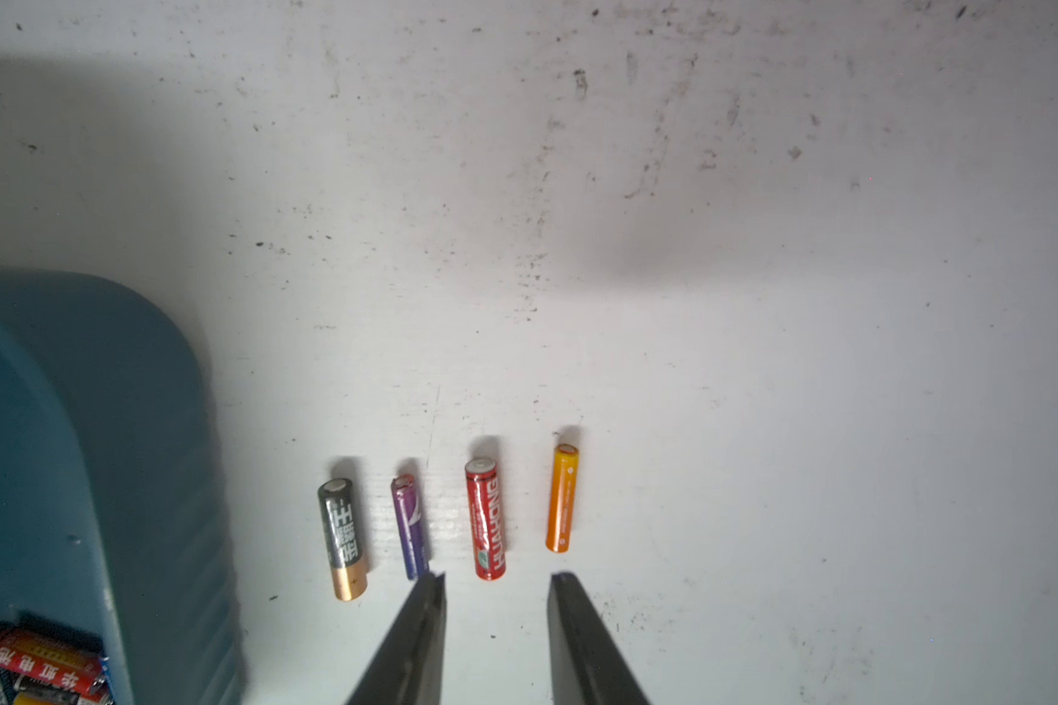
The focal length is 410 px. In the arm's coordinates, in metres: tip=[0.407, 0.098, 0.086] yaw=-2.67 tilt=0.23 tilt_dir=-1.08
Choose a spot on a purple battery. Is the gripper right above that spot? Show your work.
Purple battery: at (407, 503)
Going straight down, the gripper lands at: (490, 445)
Gap right in the picture ≈ -0.034 m
Gap up in the picture ≈ -0.021 m
Picture right, in the arm's axes = (cos(yaw), sin(yaw)) = (cos(-2.67), sin(-2.67)) = (-0.891, -0.454)
Picture up, in the arm's axes = (-sin(yaw), cos(yaw)) = (0.454, -0.891)
Move = gap right × picture right + gap up × picture up = -0.034 × (-0.891, -0.454) + (-0.021) × (0.454, -0.891) = (0.021, 0.034) m
New position = tip + move = (0.407, 0.098) + (0.021, 0.034) = (0.428, 0.132) m
Distance to move = √(0.021² + 0.034²) = 0.040 m
Lined up (within 0.02 m)? 0.040 ≥ 0.02, so no
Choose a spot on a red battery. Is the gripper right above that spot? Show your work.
Red battery: at (483, 495)
Going straight down, the gripper lands at: (490, 445)
Gap right in the picture ≈ -0.002 m
Gap up in the picture ≈ -0.015 m
Picture right, in the arm's axes = (cos(yaw), sin(yaw)) = (cos(-2.67), sin(-2.67)) = (-0.891, -0.454)
Picture up, in the arm's axes = (-sin(yaw), cos(yaw)) = (0.454, -0.891)
Move = gap right × picture right + gap up × picture up = -0.002 × (-0.891, -0.454) + (-0.015) × (0.454, -0.891) = (-0.005, 0.014) m
New position = tip + move = (0.407, 0.098) + (-0.005, 0.014) = (0.402, 0.112) m
Distance to move = √((-0.005)² + 0.014²) = 0.015 m
Lined up (within 0.02 m)? 0.015 < 0.02, so yes
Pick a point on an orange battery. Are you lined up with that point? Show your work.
Orange battery: at (565, 469)
Going straight down, the gripper lands at: (490, 445)
Gap right in the picture ≈ 0.031 m
Gap up in the picture ≈ -0.006 m
Picture right, in the arm's axes = (cos(yaw), sin(yaw)) = (cos(-2.67), sin(-2.67)) = (-0.891, -0.454)
Picture up, in the arm's axes = (-sin(yaw), cos(yaw)) = (0.454, -0.891)
Move = gap right × picture right + gap up × picture up = 0.031 × (-0.891, -0.454) + (-0.006) × (0.454, -0.891) = (-0.030, -0.009) m
New position = tip + move = (0.407, 0.098) + (-0.030, -0.009) = (0.377, 0.089) m
Distance to move = √((-0.030)² + (-0.009)²) = 0.031 m
Lined up (within 0.02 m)? 0.031 ≥ 0.02, so no
